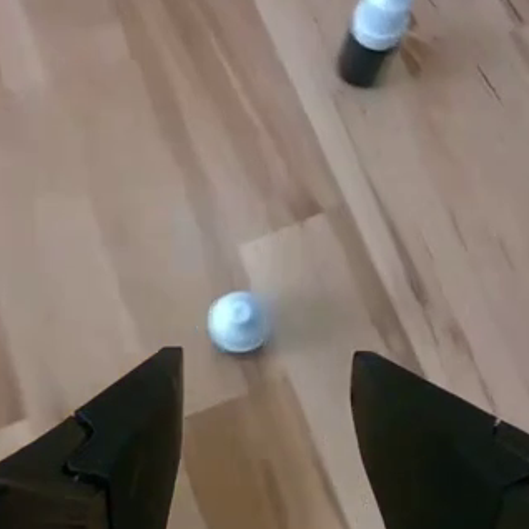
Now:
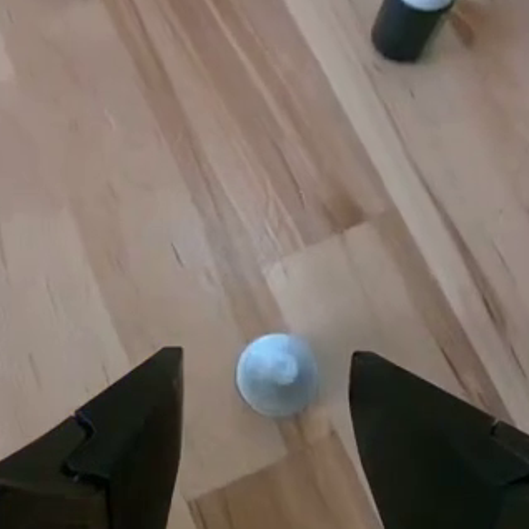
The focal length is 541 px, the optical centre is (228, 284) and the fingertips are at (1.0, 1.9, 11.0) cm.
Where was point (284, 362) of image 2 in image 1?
[244, 311]
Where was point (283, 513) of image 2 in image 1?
[242, 436]
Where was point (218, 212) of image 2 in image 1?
[206, 202]
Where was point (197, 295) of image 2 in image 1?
[187, 266]
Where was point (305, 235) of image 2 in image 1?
[273, 222]
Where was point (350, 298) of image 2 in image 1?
[304, 273]
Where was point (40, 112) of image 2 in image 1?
[68, 113]
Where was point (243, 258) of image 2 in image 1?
[224, 239]
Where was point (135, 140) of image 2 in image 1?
[143, 141]
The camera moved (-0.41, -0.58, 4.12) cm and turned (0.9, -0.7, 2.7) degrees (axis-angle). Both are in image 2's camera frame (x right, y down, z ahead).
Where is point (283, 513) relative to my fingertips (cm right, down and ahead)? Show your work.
Match in image 1: (242, 436)
Lens distortion: small
Without the rotation = (242, 436) rotated by (-0.9, 0.7, -2.7) degrees = (256, 444)
Disparity in y = 444 − 513 = -69 px
Pixels from centre = 444 − 284 = 160 px
Depth = (focal length × move down − pixels from centre × move ahead) / disparity = (541 × (-0.58) − 160 × 4.12) / (-69) = (-313.78 − 659.2) / (-69) = -972.98 / (-69) = 14.1 cm
Right of the camera = (x − centre x) × depth / focal length = (283 − 228) × 14.1 / 541 = 1.4 cm
Down from the camera = (y − centre y) × depth / focal length = (513 − 284) × 14.1 / 541 = 6.0 cm
Offset = (right, down, depth) − fingertips = (1.4, 6.0, 14.1) − (1.0, 1.9, 11.0) = (0.4, 4.1, 3.1) cm
Is that point where the fingertips would close? no
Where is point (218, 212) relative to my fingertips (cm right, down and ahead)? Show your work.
Match in image 1: (206, 202)
Lens distortion: small
Without the rotation = (206, 202) rotated by (-0.9, 0.7, -2.7) degrees = (209, 212)
Disparity in x = 209 − 218 = -9 px, too small to triangulate
Estimated depth ≈ 15.7 cm
Right of the camera = (x − centre x) × depth / focal length = (218 − 228) × 15.7 / 541 = -0.3 cm
Down from the camera = (y − centre y) × depth / focal length = (212 − 284) × 15.7 / 541 = -2.1 cm
Offset = (right, down, depth) − fingertips = (-0.3, -2.1, 15.7) − (1.0, 1.9, 11.0) = (-1.3, -4.0, 4.7) cm
Is that point where the fingertips would close? no
